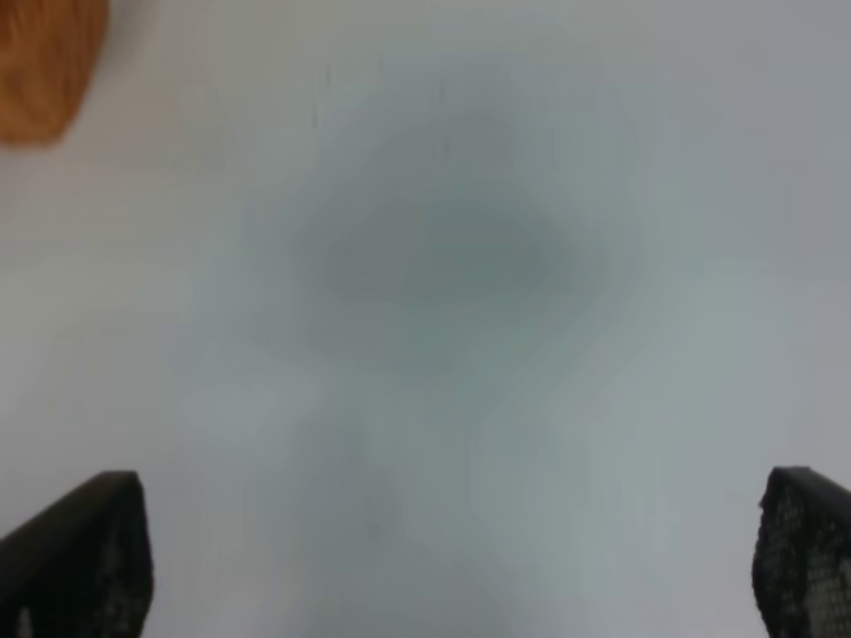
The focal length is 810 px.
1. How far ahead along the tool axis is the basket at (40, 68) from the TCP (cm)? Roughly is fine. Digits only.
32
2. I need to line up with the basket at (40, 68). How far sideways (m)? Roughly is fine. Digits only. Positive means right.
-0.18
